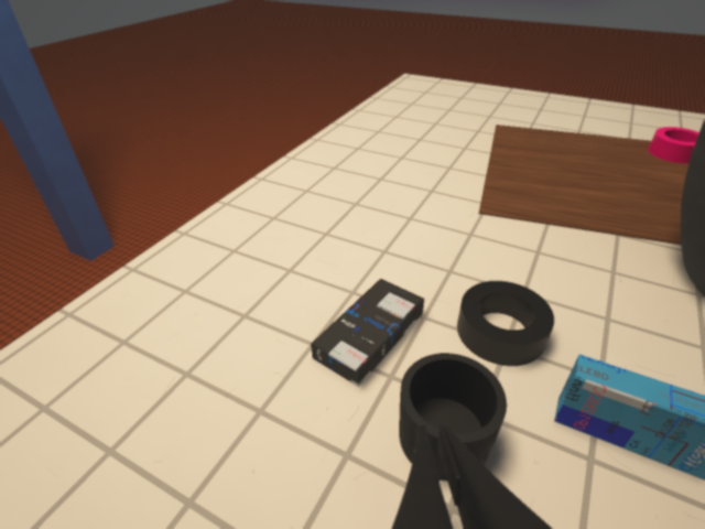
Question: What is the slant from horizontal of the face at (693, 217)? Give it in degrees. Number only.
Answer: 75

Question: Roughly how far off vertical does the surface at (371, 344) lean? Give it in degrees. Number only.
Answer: 89

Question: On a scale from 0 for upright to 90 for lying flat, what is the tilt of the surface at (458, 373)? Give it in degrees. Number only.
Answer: 1

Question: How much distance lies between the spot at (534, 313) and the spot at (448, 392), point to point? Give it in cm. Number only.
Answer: 7.6

